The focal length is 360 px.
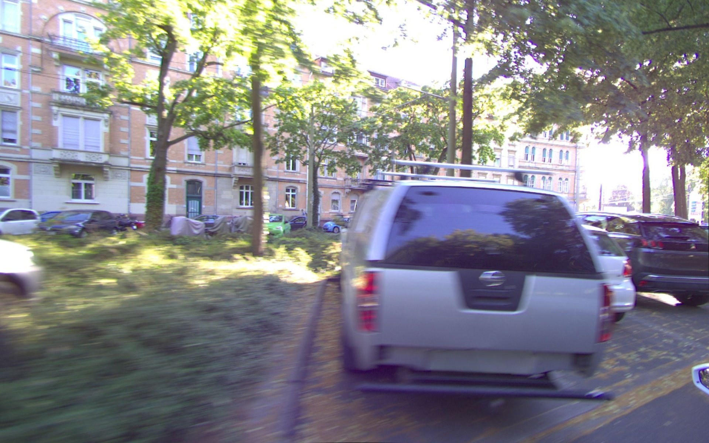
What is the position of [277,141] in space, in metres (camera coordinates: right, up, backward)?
(-5.17, 5.14, -23.58)

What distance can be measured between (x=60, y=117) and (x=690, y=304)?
1366 inches

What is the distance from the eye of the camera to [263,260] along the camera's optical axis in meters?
6.92

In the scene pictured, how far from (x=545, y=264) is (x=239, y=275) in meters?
3.96

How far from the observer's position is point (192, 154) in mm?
32087

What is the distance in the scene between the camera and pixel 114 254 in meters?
6.47

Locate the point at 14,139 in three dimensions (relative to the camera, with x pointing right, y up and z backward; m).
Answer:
(-24.03, 5.73, -25.51)

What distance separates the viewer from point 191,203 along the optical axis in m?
32.2

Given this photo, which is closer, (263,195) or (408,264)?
(408,264)

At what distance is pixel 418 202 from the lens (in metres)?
2.59

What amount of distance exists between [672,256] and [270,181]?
3283 centimetres

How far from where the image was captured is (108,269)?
558 centimetres

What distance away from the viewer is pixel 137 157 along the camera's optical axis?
29568 millimetres

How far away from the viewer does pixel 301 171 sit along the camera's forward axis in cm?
3747

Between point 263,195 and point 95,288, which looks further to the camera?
point 263,195

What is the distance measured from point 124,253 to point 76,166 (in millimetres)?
27310

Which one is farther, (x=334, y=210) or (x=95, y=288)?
(x=334, y=210)

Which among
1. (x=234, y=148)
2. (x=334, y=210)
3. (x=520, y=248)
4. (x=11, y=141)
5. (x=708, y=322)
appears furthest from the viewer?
(x=334, y=210)

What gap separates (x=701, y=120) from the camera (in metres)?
12.4

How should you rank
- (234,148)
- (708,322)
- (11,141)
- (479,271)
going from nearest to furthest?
(479,271)
(708,322)
(11,141)
(234,148)

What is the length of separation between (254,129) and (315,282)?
3.18 metres

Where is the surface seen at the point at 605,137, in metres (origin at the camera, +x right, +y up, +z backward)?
(10.13, 3.39, -14.84)

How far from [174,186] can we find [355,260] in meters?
32.7
